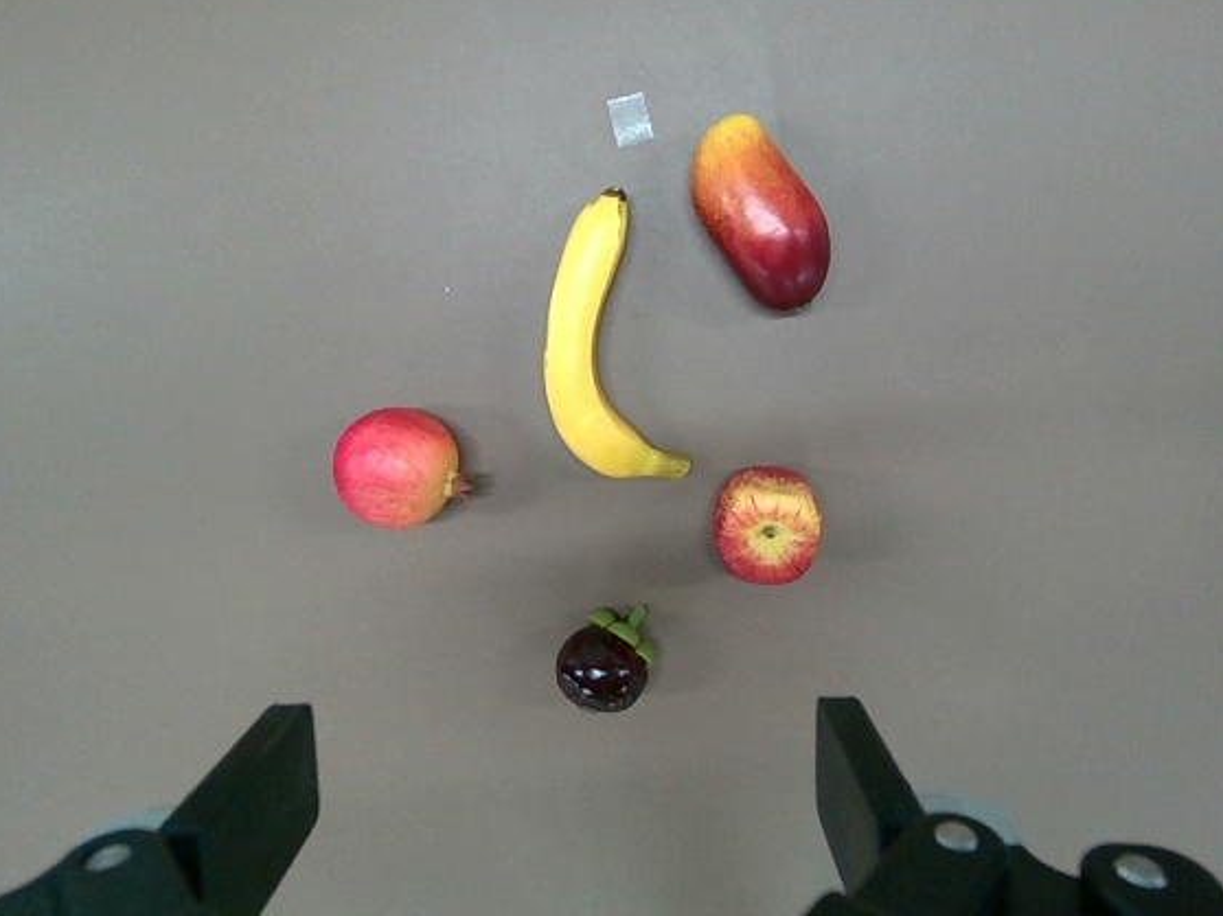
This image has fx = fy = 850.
Is the pinkish-red round fruit seen at 395,467 more than 5.4 inches in width? Return JSON.
Answer: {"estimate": false}
What does the oblong red-yellow fruit seen at 761,213 measure across (inches)? Return JSON.
Answer: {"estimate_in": 2.4}
What's the straight distance from the apple seen at 770,524 over to the curved yellow banana seen at 586,334 (inches)? Return JSON.
Answer: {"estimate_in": 6.4}
Let me know the depth of the apple. [inches] Return JSON.
Answer: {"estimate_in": 20.2}
